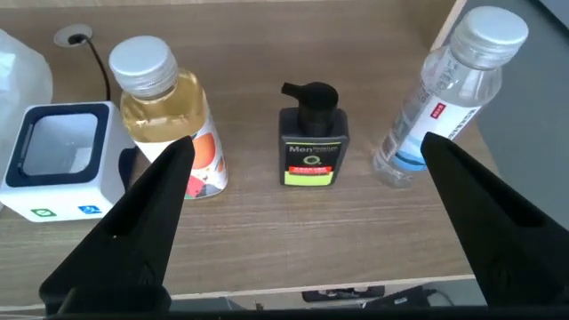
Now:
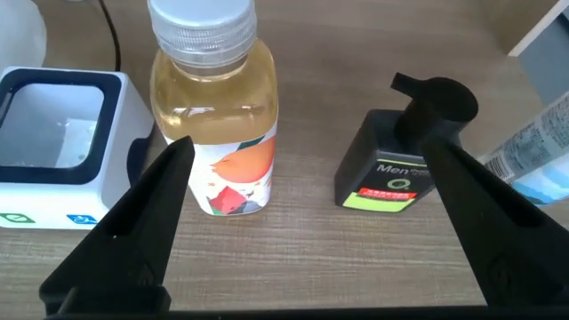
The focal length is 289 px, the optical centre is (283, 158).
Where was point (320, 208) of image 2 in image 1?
[269, 188]
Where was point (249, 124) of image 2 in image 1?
[185, 126]
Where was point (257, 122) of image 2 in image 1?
[190, 124]
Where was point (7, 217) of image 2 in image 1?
[37, 212]
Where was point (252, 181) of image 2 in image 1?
[202, 167]
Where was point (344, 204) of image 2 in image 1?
[285, 183]
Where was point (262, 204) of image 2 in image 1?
[221, 187]
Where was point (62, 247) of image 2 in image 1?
[78, 233]
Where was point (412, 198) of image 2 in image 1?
[331, 171]
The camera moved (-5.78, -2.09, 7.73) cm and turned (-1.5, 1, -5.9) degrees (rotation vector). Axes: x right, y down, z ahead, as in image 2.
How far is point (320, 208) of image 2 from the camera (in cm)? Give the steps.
Same point in image 1: (269, 188)
Lens distortion: small
Corrected for the turn = (269, 188) rotated by (1.5, -1, 5.9) degrees = (261, 179)
Shift in x = 261 − 320 = -59 px
Pixels from centre = 261 − 283 = -22 px
Depth = (focal length × move right − pixels from centre × move ahead) ÷ shift = (289 × (-5.78) − (-22) × 7.73) ÷ (-59) = (-1670.42 − (-170.06)) ÷ (-59) = -1500.36 ÷ (-59) = 25.4 cm
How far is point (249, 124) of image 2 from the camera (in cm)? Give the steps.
Same point in image 1: (185, 126)
Lens distortion: small
Corrected for the turn = (185, 126) rotated by (1.5, -1, 5.9) degrees = (183, 108)
Shift in x = 183 − 249 = -66 px
Pixels from centre = 183 − 283 = -100 px
Depth = (focal length × move right − pixels from centre × move ahead) ÷ shift = (289 × (-5.78) − (-100) × 7.73) ÷ (-66) = (-1670.42 − (-773)) ÷ (-66) = -897.42 ÷ (-66) = 13.6 cm
